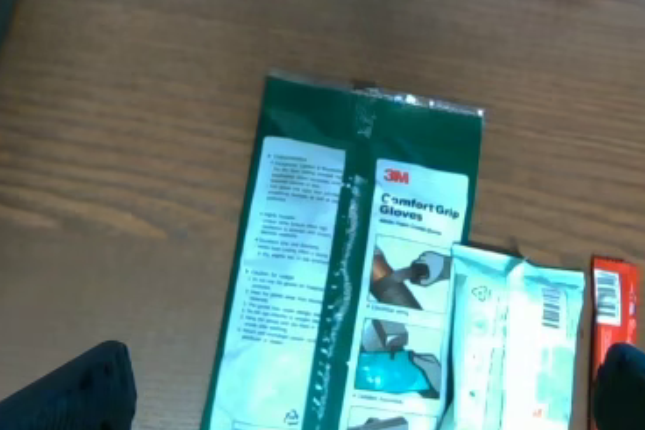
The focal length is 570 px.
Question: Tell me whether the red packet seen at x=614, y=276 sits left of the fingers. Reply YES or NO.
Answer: NO

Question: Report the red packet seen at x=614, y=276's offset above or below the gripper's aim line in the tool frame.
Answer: The up/down move of the end effector in its own frame that lines it up with the red packet seen at x=614, y=276 is 5.6 inches down.

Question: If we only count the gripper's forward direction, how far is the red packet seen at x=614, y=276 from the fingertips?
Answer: The approach-axis offset between the TCP and the red packet seen at x=614, y=276 is 8.7 inches.

